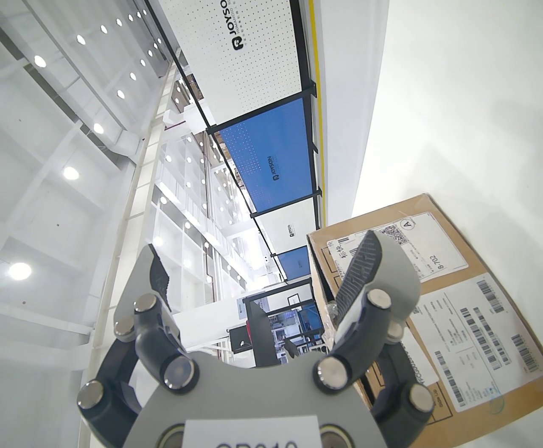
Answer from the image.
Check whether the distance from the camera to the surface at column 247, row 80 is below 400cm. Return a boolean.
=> True
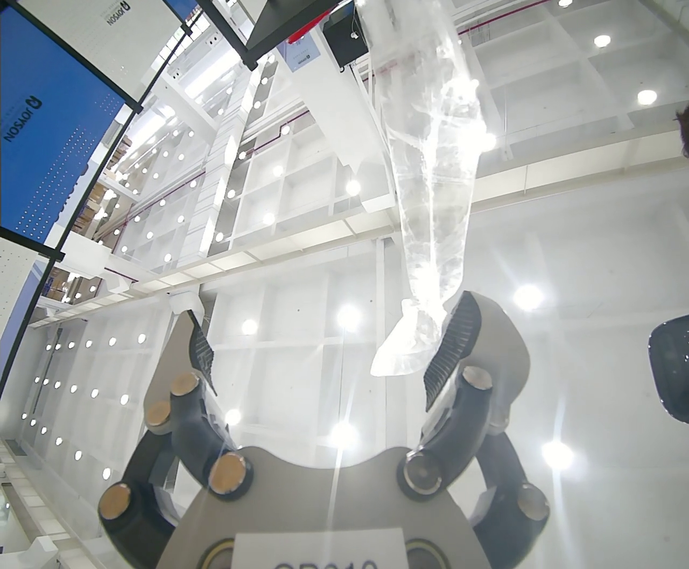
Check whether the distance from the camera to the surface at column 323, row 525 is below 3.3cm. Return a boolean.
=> False
